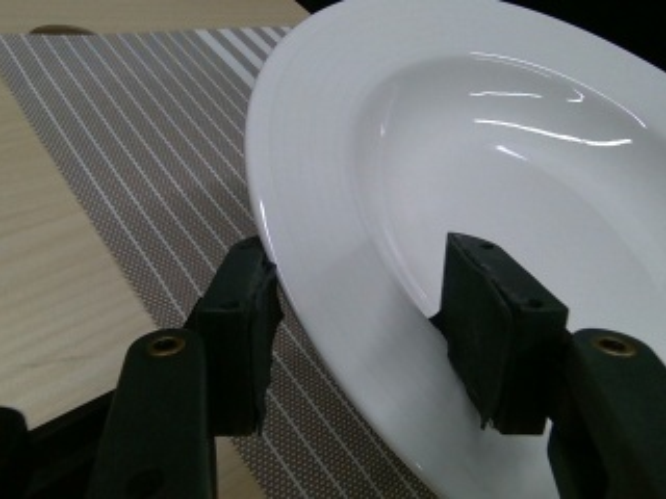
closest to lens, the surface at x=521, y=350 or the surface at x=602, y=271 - The surface at x=521, y=350.
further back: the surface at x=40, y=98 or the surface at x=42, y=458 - The surface at x=40, y=98.
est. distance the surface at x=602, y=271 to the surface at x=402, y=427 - 0.126 meters.
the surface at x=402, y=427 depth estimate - 0.080 meters.
